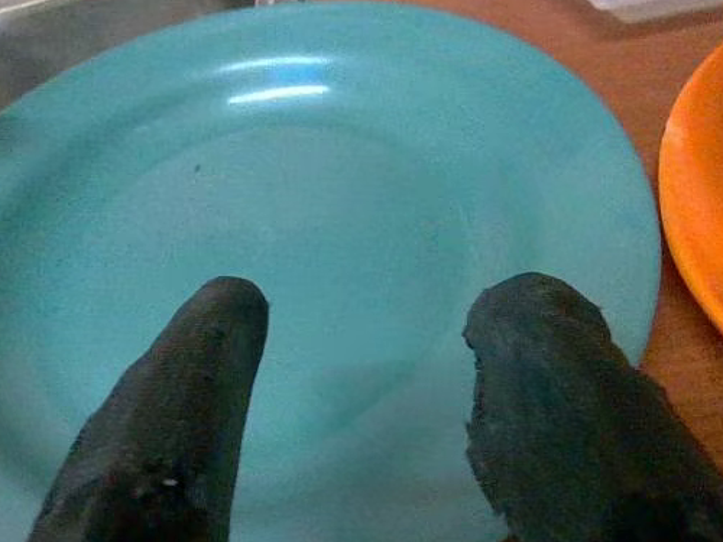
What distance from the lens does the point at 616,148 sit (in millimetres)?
161

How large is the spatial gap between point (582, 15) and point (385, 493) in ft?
0.838

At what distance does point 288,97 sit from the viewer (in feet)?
0.774

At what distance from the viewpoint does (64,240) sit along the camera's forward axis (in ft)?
0.643

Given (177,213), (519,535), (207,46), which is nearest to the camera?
(519,535)

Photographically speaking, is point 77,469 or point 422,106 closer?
point 77,469

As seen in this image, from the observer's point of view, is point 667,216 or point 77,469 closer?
point 77,469

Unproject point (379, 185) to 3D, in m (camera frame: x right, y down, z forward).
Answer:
(0.006, -0.030, 0.200)

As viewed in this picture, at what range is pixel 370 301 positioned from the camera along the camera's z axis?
16.7 cm

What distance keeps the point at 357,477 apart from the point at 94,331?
0.100 metres

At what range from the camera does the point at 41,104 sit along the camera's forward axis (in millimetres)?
221

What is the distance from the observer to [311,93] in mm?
235

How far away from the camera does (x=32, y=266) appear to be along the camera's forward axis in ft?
0.609

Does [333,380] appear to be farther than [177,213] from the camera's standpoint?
No

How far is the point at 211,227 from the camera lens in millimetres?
202

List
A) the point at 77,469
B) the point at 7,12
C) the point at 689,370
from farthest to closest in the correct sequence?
the point at 7,12 → the point at 689,370 → the point at 77,469

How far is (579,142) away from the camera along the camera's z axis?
0.167 metres

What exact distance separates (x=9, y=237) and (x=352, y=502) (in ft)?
0.494

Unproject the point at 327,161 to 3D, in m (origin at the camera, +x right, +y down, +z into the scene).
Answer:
(-0.013, -0.041, 0.213)

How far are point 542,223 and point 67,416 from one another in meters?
0.136

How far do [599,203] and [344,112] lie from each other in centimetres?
11.3

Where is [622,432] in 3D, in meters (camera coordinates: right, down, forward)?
(0.028, 0.017, 0.066)
